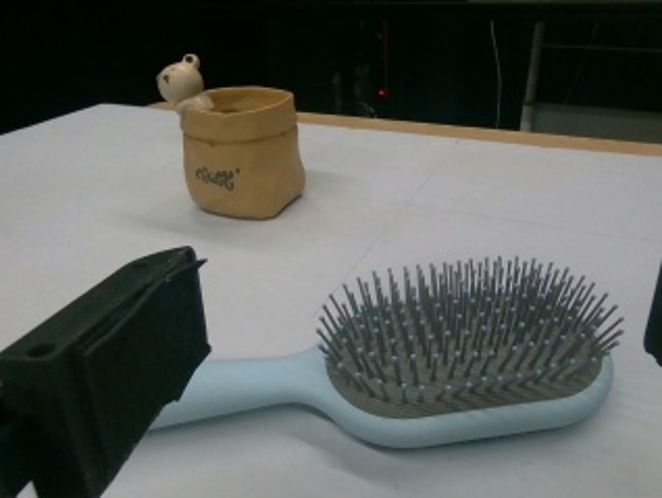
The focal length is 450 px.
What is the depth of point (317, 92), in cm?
162.4
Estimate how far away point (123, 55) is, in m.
1.36
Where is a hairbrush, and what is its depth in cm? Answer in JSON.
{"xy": [394, 382], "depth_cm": 16.6}
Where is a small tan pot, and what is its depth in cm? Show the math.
Pixel: (244, 169)
Endpoints: (183, 156), (298, 150)
Apparent size = √((298 - 183)² + (156 - 150)²) = 115 px
True size ≈ 7.8 cm
Depth = focal length × true size / apparent size = 450 × 7.8 / 115 = 30.5 cm
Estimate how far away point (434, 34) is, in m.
1.64
